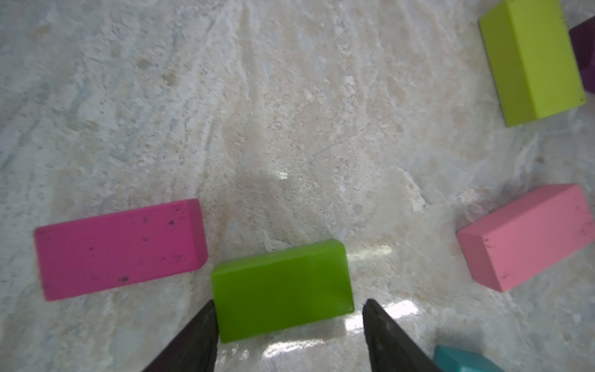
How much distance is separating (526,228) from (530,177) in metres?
0.037

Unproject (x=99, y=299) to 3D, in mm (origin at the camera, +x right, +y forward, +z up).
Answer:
(-91, 97, -48)

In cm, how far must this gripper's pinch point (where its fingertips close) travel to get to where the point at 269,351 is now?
3.0

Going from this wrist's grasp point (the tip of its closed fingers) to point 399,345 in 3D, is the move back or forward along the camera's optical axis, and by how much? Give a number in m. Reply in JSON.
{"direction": "back", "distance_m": 0.030}

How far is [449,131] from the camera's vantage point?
11.6 centimetres

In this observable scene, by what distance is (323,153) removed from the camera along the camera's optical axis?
0.109m

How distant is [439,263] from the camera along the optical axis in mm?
114

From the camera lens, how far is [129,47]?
3.95 inches

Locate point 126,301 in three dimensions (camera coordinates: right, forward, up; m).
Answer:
(-0.079, 0.098, -0.049)

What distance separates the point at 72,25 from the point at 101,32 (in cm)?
1.3

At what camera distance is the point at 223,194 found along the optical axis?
0.104m

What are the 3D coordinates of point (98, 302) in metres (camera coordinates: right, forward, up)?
(-0.091, 0.097, -0.050)

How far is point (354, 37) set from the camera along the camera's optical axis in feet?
0.364

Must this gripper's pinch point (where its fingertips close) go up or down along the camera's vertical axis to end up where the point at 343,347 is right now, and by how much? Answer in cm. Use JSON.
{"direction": "down", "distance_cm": 2.7}

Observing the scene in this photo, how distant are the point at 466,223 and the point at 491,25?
101mm

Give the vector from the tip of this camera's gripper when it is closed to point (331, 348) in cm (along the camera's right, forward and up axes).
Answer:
(2.0, 1.2, -2.7)

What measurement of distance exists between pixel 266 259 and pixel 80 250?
7.5 centimetres

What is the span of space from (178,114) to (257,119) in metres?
0.039

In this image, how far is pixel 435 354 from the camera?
0.112 meters

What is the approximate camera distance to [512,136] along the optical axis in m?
0.119

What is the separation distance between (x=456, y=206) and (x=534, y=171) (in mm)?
53

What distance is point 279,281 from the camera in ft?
0.298
